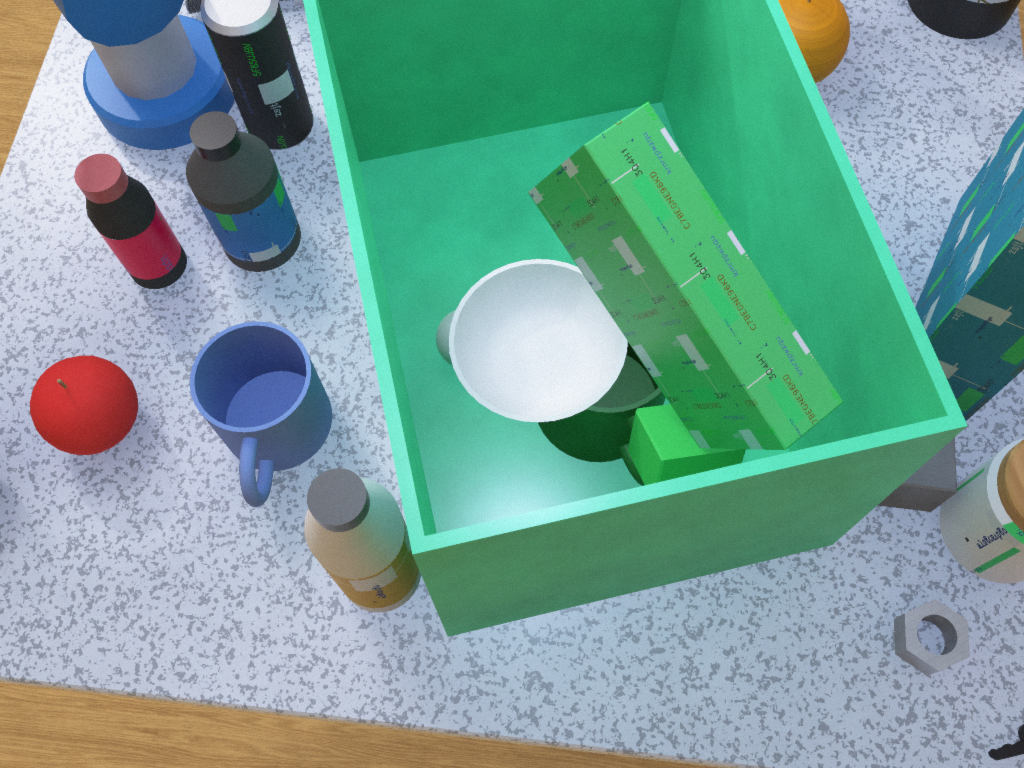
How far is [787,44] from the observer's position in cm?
54.9

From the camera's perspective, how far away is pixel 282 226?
719 mm

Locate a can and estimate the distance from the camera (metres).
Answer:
[260,69], 0.705 metres

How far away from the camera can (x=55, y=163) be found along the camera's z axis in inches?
31.11

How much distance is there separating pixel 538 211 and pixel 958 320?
31.4 cm

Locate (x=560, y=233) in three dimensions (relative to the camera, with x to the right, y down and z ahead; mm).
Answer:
(26, -81, 537)

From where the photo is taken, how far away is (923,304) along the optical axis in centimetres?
69.8

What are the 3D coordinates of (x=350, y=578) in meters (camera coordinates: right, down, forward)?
(-0.090, 0.108, 0.555)

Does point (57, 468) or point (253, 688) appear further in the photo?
point (57, 468)

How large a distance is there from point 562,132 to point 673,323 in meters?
0.35

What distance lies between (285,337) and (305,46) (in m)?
0.31

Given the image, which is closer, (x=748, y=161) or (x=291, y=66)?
(x=748, y=161)

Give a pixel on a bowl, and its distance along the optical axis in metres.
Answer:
[535,342], 0.613 metres

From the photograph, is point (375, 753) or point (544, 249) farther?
point (375, 753)

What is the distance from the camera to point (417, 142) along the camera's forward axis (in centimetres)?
77.8

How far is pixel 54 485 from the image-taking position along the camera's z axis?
0.68 meters

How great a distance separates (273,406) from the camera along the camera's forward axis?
2.301 feet

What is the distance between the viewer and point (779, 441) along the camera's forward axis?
0.47m

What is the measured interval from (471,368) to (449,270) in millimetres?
168
